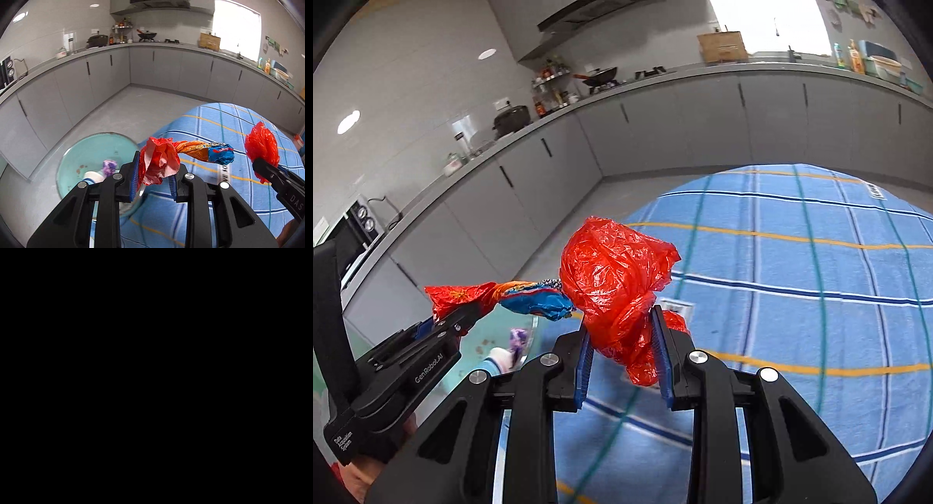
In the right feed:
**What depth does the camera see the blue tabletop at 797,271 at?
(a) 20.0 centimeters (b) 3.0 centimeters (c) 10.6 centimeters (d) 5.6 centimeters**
a

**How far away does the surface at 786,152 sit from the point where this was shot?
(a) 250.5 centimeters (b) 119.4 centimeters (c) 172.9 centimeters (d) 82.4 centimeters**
b

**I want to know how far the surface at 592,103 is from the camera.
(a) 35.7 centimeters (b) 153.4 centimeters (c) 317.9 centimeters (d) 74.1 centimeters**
b

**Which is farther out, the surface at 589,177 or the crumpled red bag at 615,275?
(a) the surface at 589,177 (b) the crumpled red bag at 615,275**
a

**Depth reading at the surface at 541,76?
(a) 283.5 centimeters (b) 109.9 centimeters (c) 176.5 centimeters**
c

